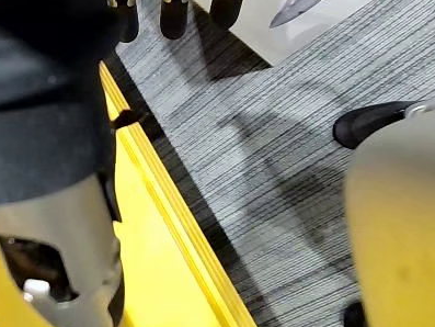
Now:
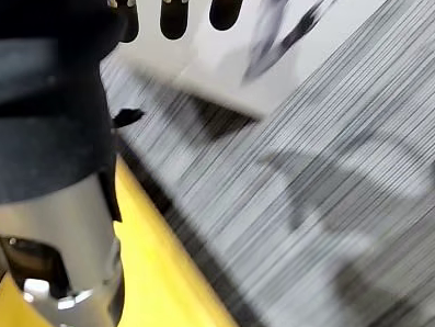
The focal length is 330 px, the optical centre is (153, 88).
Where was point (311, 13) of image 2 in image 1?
out of view
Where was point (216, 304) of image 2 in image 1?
[195, 229]
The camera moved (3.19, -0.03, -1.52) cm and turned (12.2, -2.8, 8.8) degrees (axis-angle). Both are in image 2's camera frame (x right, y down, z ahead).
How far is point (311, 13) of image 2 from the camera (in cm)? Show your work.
Same point in image 1: out of view, so can't triangulate
Estimated depth ≈ 33.1 cm
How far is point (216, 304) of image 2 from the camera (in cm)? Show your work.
Same point in image 1: (195, 229)
Lens distortion: small
With the camera's turn undone = (195, 229) rotated by (-12.2, 2.8, -8.8) degrees = (248, 313)
Parallax in x = 248 − 216 = 32 px
Pixels from centre = 248 − 153 = 95 px
Depth = (focal length × move right − pixels from centre × move ahead) ÷ parallax = (330 × 3.19 − 95 × (-1.52)) ÷ 32 = (1052.7 − (-144.4)) ÷ 32 = 1197.1 ÷ 32 = 37.4 cm
